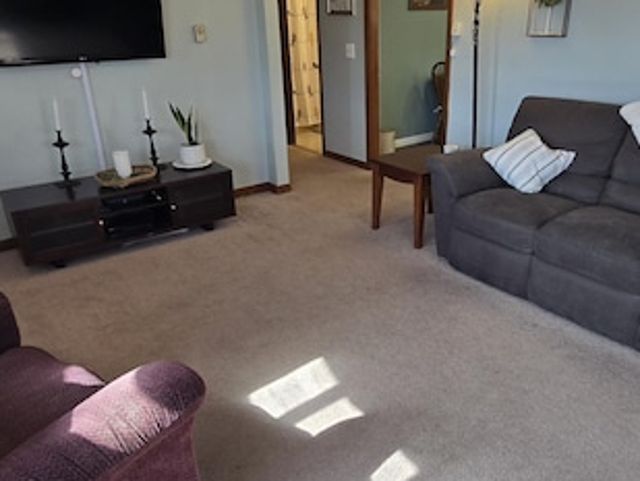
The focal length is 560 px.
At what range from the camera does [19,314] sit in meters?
3.01

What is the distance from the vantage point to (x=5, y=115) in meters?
3.69

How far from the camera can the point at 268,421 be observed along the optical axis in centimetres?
211

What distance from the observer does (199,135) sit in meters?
4.46

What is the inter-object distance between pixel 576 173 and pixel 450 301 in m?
1.07

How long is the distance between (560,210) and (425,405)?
1.35m

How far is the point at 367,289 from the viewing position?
10.1 ft

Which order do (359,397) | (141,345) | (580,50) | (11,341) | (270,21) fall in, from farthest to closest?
(270,21) → (580,50) → (141,345) → (359,397) → (11,341)

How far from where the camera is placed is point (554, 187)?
3.18 metres

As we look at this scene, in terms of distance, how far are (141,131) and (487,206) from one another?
100 inches

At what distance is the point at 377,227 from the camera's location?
3947 millimetres

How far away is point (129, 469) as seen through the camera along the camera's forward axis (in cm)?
126

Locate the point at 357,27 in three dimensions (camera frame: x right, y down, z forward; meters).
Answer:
(0.36, -1.91, 5.18)

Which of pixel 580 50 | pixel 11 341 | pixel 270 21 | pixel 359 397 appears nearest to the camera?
pixel 11 341

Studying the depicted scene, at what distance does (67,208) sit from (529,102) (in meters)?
2.90

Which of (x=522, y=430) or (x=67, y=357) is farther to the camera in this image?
(x=67, y=357)

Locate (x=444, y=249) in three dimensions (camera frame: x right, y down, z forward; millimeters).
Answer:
(745, 60, 3309)

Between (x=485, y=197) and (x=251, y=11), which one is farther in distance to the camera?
(x=251, y=11)

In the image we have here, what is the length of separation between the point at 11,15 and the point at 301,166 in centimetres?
280

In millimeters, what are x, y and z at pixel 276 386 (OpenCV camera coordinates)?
(-172, 606, 2320)

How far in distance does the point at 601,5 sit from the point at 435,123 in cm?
302

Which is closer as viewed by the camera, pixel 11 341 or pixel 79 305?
pixel 11 341

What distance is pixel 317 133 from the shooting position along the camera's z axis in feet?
23.0
